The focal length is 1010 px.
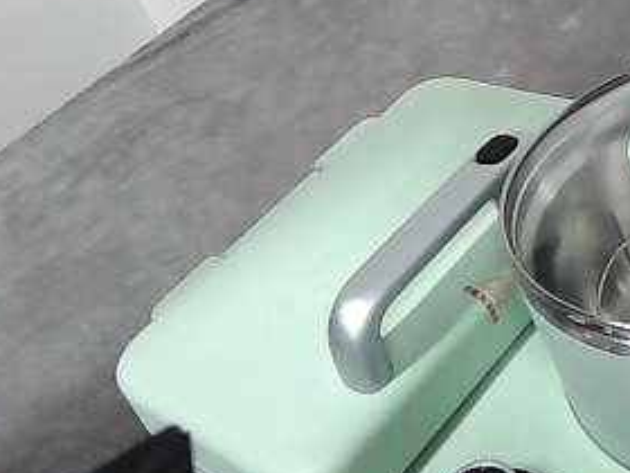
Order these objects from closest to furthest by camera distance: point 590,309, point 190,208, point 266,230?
point 590,309, point 266,230, point 190,208

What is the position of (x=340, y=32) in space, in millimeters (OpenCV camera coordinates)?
(22, -177, 884)

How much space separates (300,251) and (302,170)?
0.762 feet

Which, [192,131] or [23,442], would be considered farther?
[192,131]

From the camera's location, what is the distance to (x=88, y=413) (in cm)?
63.8

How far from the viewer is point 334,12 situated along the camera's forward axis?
92.1 cm

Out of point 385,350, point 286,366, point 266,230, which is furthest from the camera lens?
point 266,230

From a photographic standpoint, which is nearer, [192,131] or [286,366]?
[286,366]

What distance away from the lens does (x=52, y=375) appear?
682 millimetres

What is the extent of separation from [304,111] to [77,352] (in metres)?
0.252

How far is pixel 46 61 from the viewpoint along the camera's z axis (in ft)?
5.355

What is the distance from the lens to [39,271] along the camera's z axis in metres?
0.782

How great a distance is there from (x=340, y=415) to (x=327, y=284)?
0.084 m

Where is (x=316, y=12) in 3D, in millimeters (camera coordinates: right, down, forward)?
(1, -205, 936)

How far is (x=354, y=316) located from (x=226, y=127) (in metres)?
0.444

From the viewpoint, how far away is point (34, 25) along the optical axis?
1.606 meters

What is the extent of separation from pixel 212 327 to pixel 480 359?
0.135 meters

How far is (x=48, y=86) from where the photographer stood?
164.7 centimetres

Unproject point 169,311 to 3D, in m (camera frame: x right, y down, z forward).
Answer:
(-0.071, 0.038, 0.529)

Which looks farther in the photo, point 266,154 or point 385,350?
point 266,154

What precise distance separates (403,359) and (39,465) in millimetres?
284

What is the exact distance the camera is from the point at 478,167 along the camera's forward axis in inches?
17.69

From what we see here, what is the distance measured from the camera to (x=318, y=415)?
43.0 centimetres
